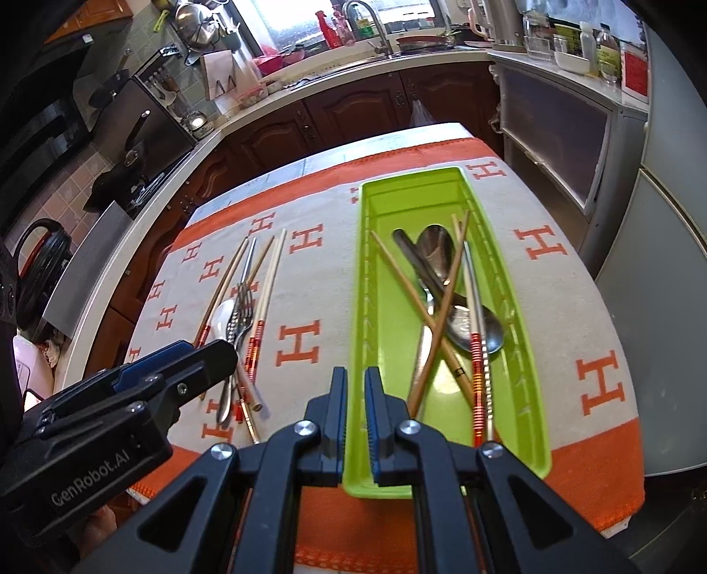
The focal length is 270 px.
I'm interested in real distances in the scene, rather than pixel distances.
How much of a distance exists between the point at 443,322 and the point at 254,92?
1387 millimetres

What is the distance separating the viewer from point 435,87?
0.71 meters

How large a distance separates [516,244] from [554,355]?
0.12 m

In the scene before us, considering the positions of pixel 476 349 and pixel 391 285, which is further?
pixel 391 285

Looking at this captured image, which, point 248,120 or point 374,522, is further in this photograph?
point 248,120

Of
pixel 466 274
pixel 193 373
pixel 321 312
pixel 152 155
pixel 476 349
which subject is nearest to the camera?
pixel 193 373

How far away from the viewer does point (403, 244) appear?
216mm

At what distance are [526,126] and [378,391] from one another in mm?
966

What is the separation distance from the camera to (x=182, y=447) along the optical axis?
0.23m

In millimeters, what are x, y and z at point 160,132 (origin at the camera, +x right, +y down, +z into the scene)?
(-731, -649, 662)

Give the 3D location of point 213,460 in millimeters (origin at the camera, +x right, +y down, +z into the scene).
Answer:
(-40, 44, 60)

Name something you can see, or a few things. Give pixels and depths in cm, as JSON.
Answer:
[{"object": "tray", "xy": [410, 179], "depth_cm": 27.8}]

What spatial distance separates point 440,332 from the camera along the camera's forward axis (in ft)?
0.64

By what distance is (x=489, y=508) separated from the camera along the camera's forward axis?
0.05 metres

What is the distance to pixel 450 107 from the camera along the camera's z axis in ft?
2.55

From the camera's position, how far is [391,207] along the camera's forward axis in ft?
1.00

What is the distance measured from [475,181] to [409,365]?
0.26m

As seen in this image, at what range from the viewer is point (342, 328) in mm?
248
